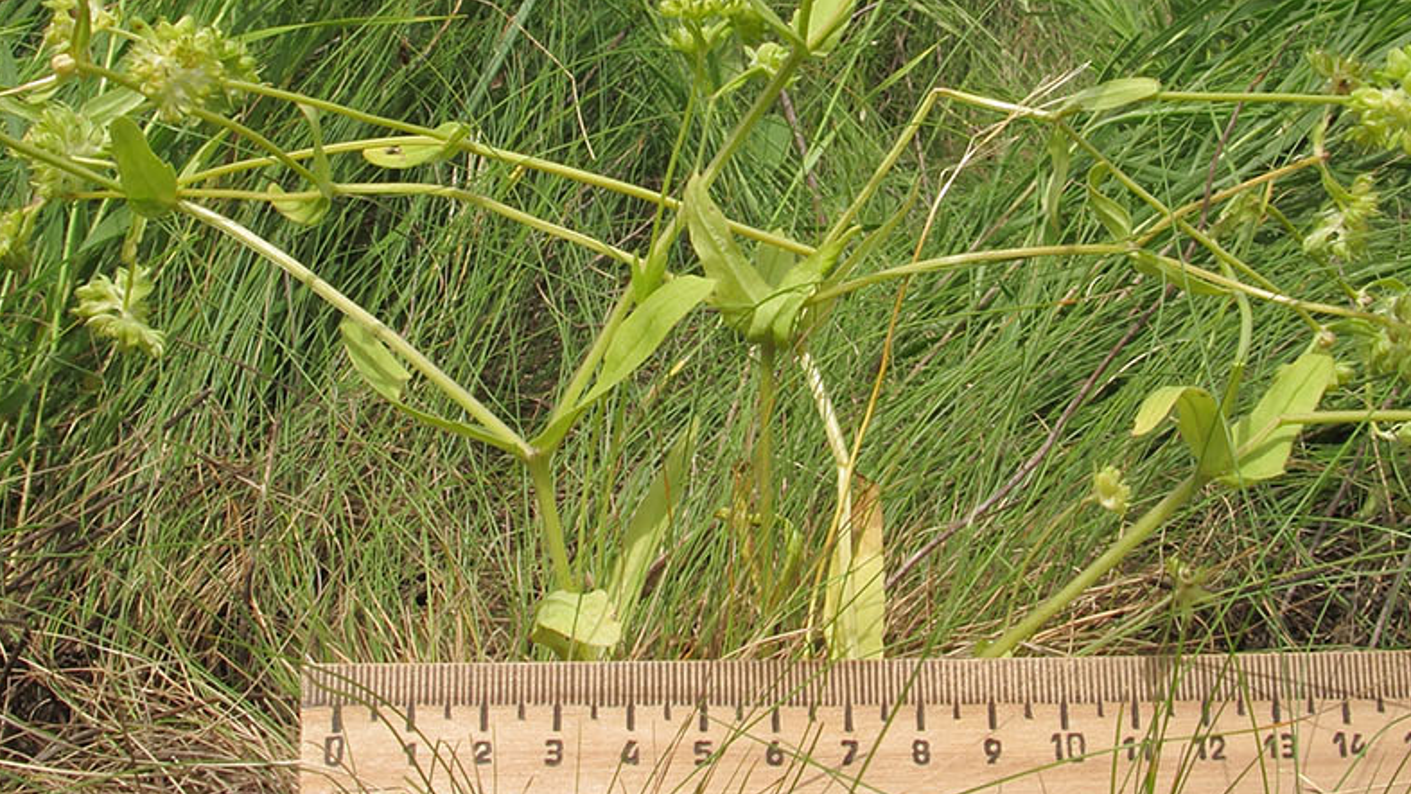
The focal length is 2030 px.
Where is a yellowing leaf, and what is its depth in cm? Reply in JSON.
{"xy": [858, 581], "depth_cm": 29.8}
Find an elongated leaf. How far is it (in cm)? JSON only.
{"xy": [648, 530], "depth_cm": 29.2}
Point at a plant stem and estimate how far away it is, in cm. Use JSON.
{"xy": [367, 322], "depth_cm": 27.8}
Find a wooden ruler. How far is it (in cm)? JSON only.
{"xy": [869, 742], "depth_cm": 28.1}
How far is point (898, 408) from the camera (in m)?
0.333
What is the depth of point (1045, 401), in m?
0.343
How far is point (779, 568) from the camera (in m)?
0.308
